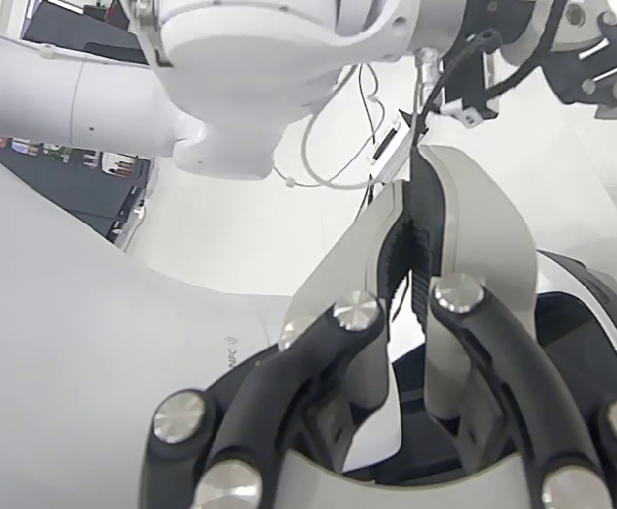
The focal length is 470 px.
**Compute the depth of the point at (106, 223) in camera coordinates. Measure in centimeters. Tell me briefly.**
Looking through the camera, the point at (106, 223) is about 447.8 centimeters away.

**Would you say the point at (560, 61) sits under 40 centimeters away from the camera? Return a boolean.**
True

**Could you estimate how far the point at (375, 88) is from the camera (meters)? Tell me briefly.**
Looking through the camera, the point at (375, 88) is about 1.796 meters away.

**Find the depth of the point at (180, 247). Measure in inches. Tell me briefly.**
The point at (180, 247) has a depth from the camera of 135.4 inches.

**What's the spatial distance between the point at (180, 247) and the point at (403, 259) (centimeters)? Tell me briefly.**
Going straight from the point at (180, 247) to the point at (403, 259) covers 343.4 centimeters.

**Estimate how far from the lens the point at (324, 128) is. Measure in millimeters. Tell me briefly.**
The camera is separated from the point at (324, 128) by 2100 millimeters.

